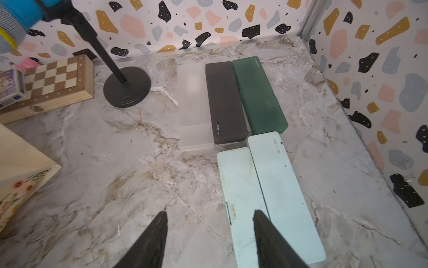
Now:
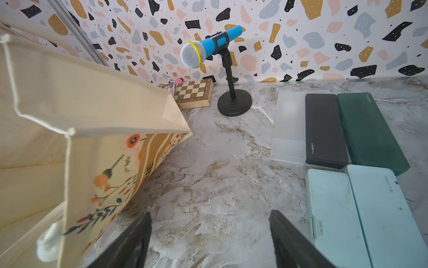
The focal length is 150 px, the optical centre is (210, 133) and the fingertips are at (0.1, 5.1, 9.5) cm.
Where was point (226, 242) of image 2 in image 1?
out of view
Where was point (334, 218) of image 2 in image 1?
[242, 197]
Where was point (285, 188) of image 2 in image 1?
[200, 180]
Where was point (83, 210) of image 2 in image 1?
out of view
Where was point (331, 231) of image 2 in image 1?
[242, 212]
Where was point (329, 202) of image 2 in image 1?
[237, 181]
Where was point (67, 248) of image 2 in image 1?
out of view
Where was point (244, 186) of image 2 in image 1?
[158, 195]
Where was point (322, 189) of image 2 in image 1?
[231, 171]
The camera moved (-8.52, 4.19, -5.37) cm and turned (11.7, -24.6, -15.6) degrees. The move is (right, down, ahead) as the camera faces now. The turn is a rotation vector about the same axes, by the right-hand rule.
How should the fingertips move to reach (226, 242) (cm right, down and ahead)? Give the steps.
Same point in image 1: out of view, so can't triangulate
Depth by eye ≈ 27.6 cm
Right of the camera ≈ 2.9 cm
Down from the camera ≈ 18.8 cm
Offset = (right, down, depth) − fingertips = (2.9, 18.8, 27.6) − (0.1, 5.1, 9.5) = (2.8, 13.7, 18.1) cm
Would closing now pinch that exact spot? no
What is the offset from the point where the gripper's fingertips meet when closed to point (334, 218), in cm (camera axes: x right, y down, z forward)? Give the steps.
Same point in image 1: (242, 197)
Lens distortion: small
Corrected for the turn = (242, 197) rotated by (-11.7, 24.6, 15.6) degrees = (299, 275)
Disparity in y = 275 − 218 = 57 px
Pixels from centre = 275 − 133 = 142 px
Depth = (focal length × move down − pixels from centre × move ahead) ÷ disparity = (150 × 4.19 − 142 × (-5.37)) ÷ 57 = (628.5 − (-762.54)) ÷ 57 = 1391.04 ÷ 57 = 24.4 cm
Right of the camera ≈ 20.1 cm
Down from the camera ≈ 12.9 cm
Offset = (right, down, depth) − fingertips = (20.1, 12.9, 24.4) − (0.1, 5.1, 9.5) = (20.0, 7.8, 14.9) cm
Would closing now pinch that exact spot? no
